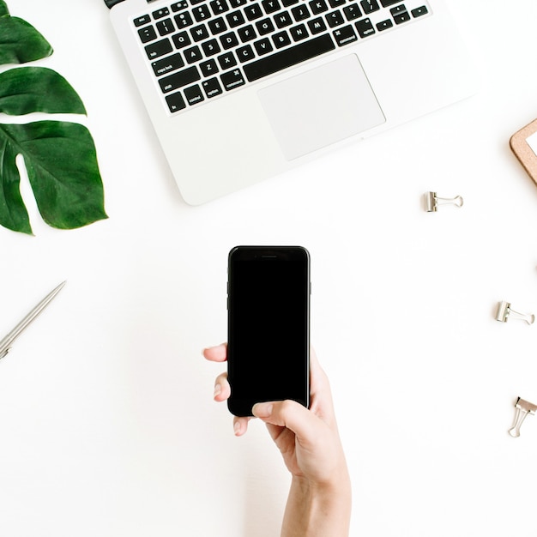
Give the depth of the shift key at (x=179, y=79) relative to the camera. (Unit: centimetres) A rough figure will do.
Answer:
approximately 75 centimetres
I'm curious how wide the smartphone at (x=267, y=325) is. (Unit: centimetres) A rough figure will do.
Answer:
approximately 7 centimetres
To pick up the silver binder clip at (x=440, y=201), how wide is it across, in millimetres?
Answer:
approximately 16 millimetres
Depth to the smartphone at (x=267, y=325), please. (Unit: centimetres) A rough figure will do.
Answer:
approximately 70 centimetres
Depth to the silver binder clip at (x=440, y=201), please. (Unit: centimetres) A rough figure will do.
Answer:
approximately 77 centimetres
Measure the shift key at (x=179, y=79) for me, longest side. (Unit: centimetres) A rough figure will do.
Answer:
approximately 4 centimetres
